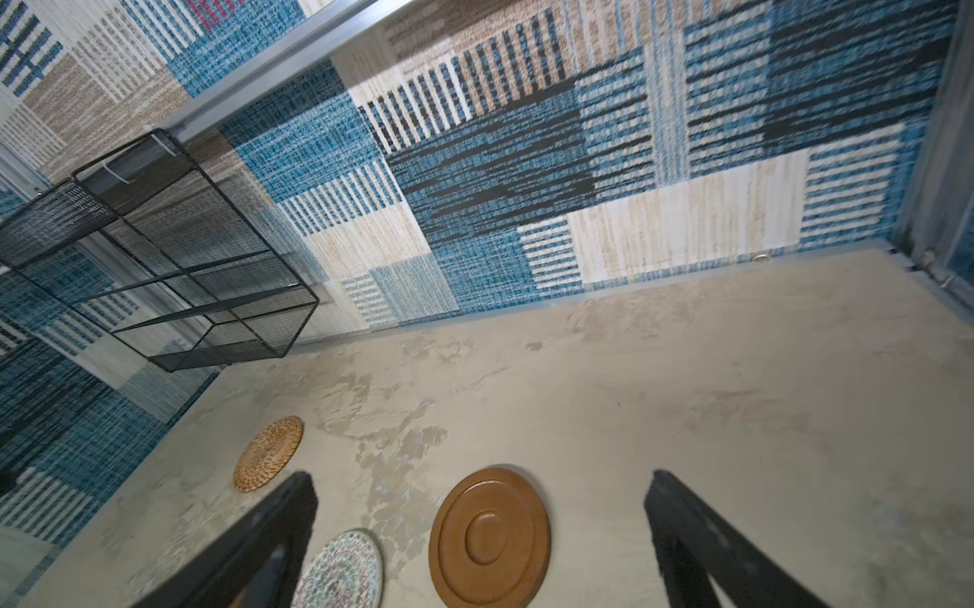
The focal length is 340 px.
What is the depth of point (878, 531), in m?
0.219
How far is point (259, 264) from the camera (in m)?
0.624
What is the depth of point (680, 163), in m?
0.392
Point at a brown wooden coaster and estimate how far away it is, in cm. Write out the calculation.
Position in the image: (492, 533)
Opposite edges: (430, 537), (550, 537)
Apparent span = 550 - 430 = 120 px
Physical span ≈ 11.0 cm
Distance = focal length * physical span / apparent span = 340 * 11.0 / 120 = 31.2 cm
